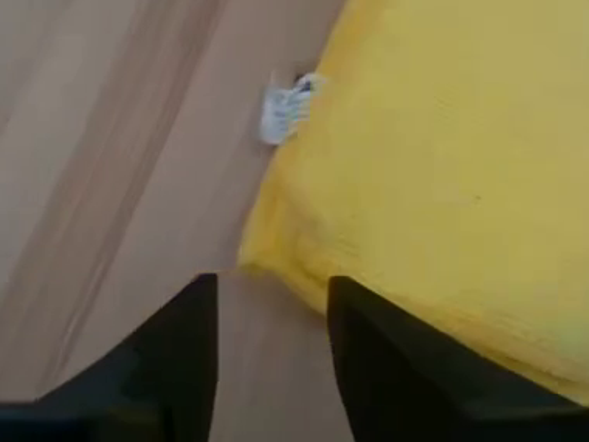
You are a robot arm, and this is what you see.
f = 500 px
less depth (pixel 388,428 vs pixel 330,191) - pixel 388,428
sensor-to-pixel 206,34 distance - 0.152 meters
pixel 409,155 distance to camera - 0.144 meters
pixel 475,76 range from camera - 0.150 meters
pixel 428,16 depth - 0.153 meters
